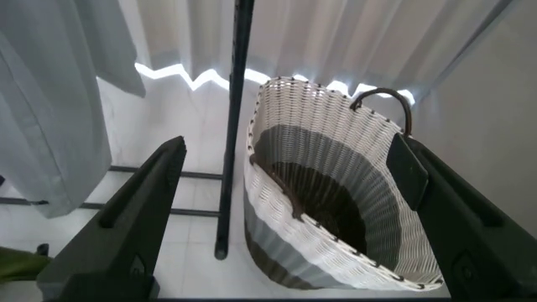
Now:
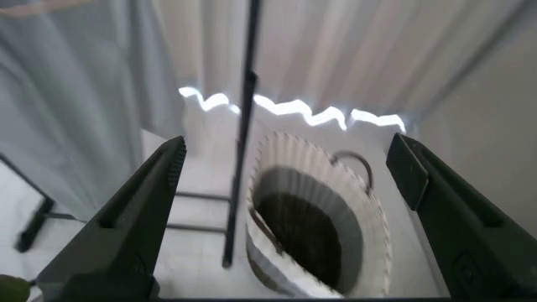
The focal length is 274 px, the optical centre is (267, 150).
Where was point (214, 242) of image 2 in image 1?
[204, 228]
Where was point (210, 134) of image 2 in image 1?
[198, 109]
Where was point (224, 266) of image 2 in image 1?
[217, 256]
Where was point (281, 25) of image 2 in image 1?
out of view
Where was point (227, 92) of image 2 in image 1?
[217, 65]
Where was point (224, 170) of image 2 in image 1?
[215, 147]
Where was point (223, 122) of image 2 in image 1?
[211, 99]
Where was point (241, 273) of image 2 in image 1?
[238, 262]
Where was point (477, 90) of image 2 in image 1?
[507, 38]
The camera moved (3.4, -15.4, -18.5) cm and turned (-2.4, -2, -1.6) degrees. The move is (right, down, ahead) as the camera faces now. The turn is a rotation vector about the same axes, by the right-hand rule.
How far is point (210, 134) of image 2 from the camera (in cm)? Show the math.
Same point in image 1: (198, 109)
Lens distortion: small
Without the rotation = (198, 109) rotated by (2.4, 2, 1.6) degrees = (209, 96)
Parallax in y = 96 − 134 = -38 px
Pixels from centre = 96 − 150 = -54 px
Depth = (focal length × move down − pixels from centre × move ahead) ÷ parallax = (274 × (-15.4) − (-54) × (-18.5)) ÷ (-38) = (-4219.6 − 999) ÷ (-38) = -5218.6 ÷ (-38) = 137.3 cm
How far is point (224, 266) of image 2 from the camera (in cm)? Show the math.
Same point in image 1: (217, 256)
Lens distortion: small
Without the rotation = (217, 256) rotated by (2.4, 2, 1.6) degrees = (225, 241)
Parallax in y = 241 − 266 = -25 px
Pixels from centre = 241 − 150 = 91 px
Depth = (focal length × move down − pixels from centre × move ahead) ÷ parallax = (274 × (-15.4) − 91 × (-18.5)) ÷ (-25) = (-4219.6 − (-1683.5)) ÷ (-25) = -2536.1 ÷ (-25) = 101.4 cm
